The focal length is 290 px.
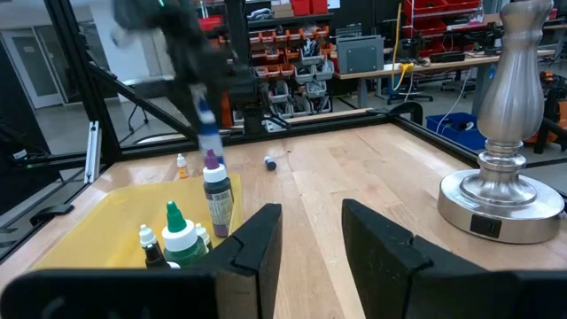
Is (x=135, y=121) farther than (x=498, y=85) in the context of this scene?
Yes

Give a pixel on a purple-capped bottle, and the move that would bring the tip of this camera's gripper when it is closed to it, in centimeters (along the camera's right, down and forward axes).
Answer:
(217, 194), offset (-9.5, 2.3, 24.6)

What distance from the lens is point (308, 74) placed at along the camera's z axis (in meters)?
2.248

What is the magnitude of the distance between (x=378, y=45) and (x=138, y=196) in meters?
2.273

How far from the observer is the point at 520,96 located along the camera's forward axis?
29.3cm

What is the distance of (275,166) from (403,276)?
51.0 centimetres

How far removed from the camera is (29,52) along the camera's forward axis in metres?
3.988

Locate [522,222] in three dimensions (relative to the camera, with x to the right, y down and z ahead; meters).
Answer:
(0.258, 0.067, 0.306)

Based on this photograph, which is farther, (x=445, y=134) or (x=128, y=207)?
(x=445, y=134)

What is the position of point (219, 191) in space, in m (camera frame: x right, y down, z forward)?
(-0.082, 0.038, 0.354)

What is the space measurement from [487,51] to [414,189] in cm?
304.4

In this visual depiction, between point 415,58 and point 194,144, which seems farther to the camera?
point 415,58

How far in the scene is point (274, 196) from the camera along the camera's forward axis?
0.472 m

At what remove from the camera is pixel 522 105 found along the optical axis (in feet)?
0.966

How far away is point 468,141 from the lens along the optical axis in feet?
7.920

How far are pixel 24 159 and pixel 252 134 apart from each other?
571mm

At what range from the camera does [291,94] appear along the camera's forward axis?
2.382 m

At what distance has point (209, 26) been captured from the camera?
2.380 m
